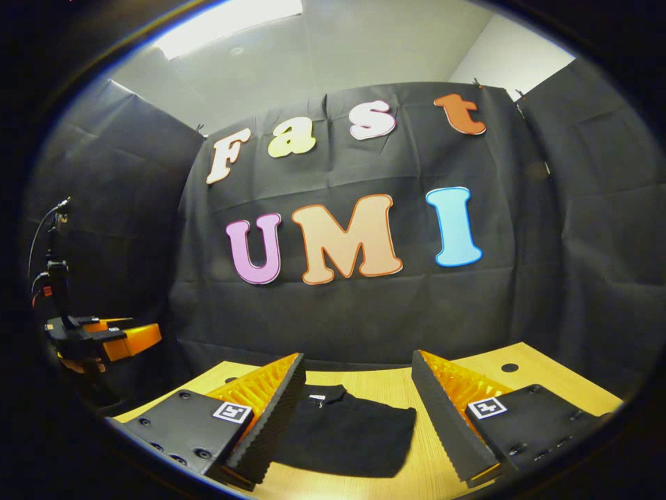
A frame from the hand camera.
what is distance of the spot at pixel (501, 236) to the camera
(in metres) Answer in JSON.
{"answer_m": 0.616}
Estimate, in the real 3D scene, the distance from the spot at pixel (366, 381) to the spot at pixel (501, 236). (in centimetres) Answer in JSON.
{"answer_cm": 68.0}
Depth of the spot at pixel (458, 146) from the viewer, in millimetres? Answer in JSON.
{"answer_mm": 687}
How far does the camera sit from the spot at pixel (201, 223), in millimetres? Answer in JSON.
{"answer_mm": 960}
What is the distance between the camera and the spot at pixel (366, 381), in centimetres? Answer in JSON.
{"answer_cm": 54.0}
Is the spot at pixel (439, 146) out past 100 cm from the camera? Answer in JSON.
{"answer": false}
